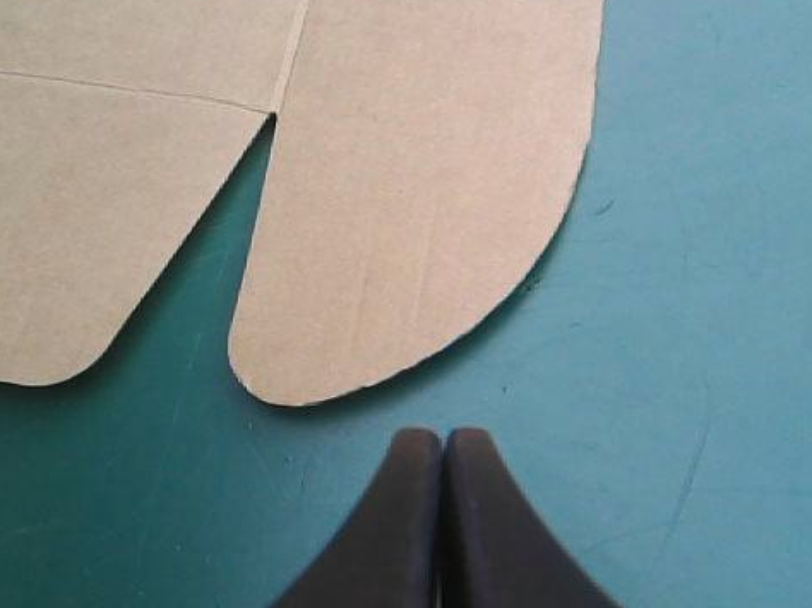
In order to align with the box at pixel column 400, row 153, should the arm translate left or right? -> Left
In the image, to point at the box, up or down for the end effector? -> Up
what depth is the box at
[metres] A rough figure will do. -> 0.26 meters
